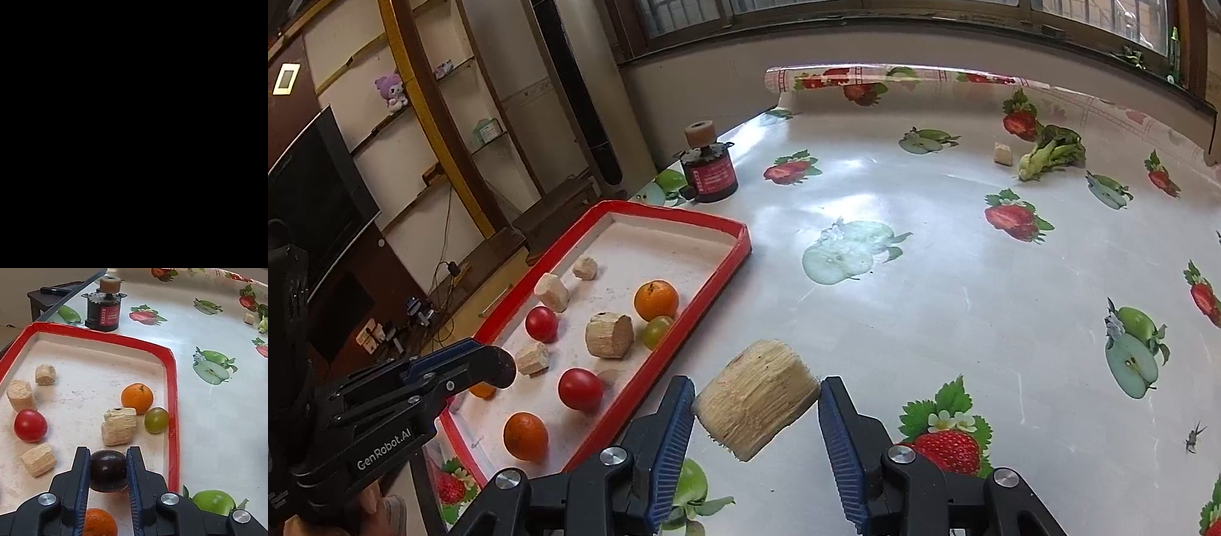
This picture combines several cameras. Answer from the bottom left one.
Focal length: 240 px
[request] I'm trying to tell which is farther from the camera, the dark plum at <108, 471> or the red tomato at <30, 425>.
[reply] The red tomato
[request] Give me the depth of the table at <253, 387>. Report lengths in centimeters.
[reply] 31.9 centimeters
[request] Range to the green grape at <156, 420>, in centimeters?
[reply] 23.8 centimeters
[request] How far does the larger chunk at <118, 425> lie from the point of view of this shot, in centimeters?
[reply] 21.6 centimeters
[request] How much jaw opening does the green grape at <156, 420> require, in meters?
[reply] 0.027 meters
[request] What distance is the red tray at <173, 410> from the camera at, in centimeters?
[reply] 24.7 centimeters
